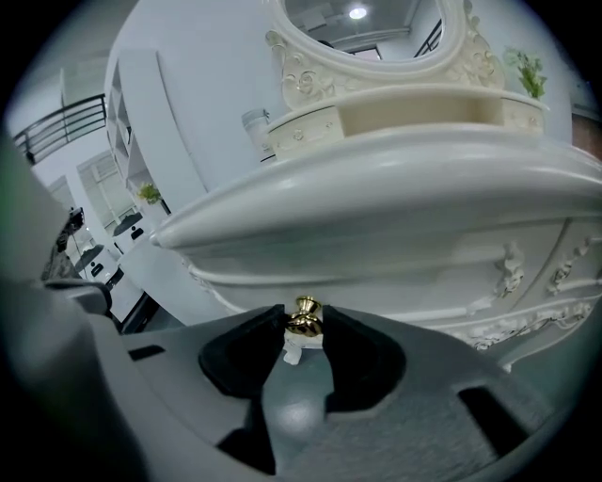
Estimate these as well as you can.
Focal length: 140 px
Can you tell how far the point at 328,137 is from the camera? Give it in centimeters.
about 26.1 cm
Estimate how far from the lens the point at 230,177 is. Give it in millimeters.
about 603 mm
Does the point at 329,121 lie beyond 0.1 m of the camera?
yep
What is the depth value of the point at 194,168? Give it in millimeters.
about 640 mm
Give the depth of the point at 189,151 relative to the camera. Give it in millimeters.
about 585 mm
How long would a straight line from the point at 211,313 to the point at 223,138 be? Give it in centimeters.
about 92.4 cm
